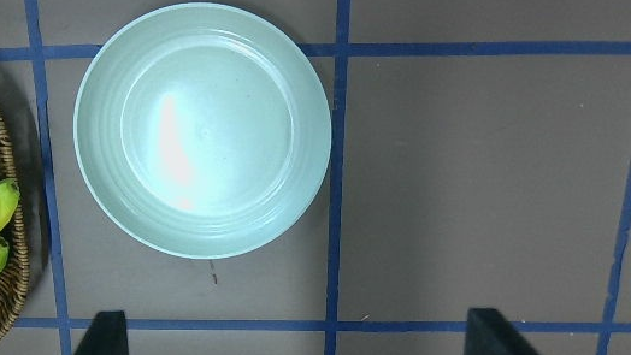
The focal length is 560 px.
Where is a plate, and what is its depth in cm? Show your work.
Position in the image: (204, 120)
Edges: (74, 130), (330, 130)
Size in pixels = 330 − 74 = 256 px
Physical size ≈ 19.7 cm
Distance = focal length × physical size / size in pixels = 560 × 19.7 / 256 = 43.1 cm
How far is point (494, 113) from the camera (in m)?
0.445
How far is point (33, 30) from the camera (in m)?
0.440
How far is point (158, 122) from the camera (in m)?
0.448
